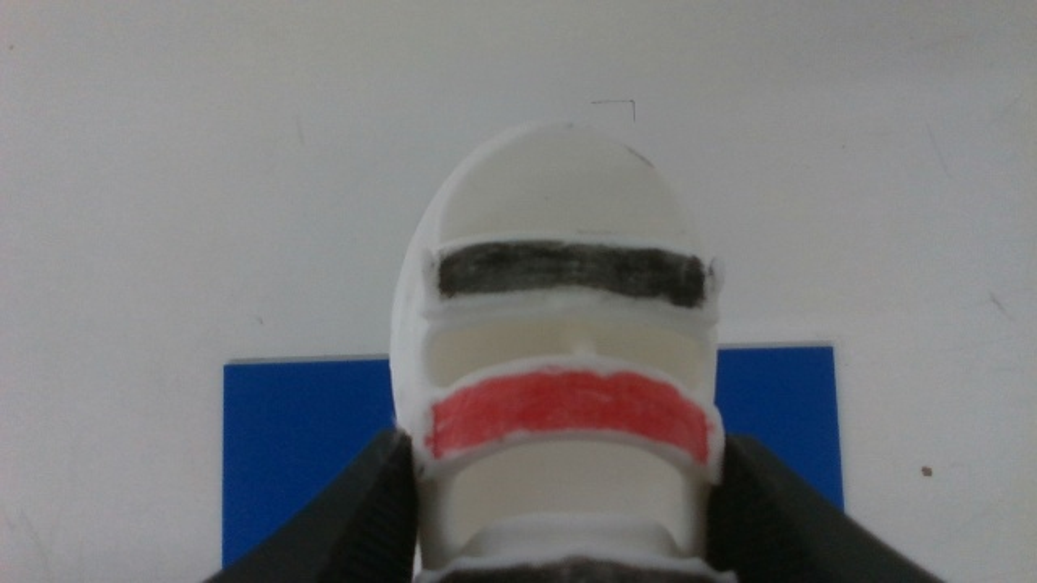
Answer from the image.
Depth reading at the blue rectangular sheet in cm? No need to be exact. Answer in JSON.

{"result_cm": 24}

